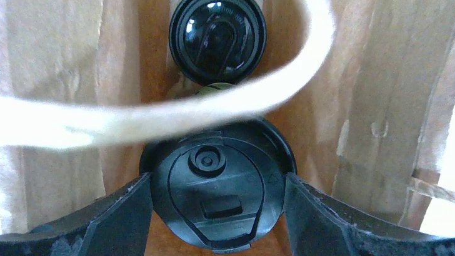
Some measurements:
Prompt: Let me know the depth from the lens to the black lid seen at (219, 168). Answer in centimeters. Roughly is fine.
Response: 13

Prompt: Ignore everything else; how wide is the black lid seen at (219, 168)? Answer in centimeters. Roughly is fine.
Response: 7

